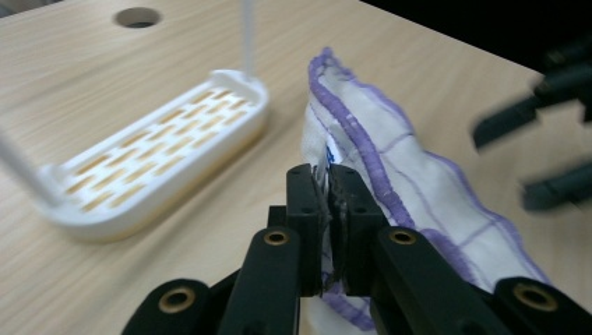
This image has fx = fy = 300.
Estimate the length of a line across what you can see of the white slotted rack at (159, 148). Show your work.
Real size: about 14.4 cm
Edge pixels: (33, 195), (263, 126)
Apparent size = sqrt((263 - 33)^2 + (195 - 126)^2) = 240 px
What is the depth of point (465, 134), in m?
0.279
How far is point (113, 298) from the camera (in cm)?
15.9
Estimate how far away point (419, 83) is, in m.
0.323
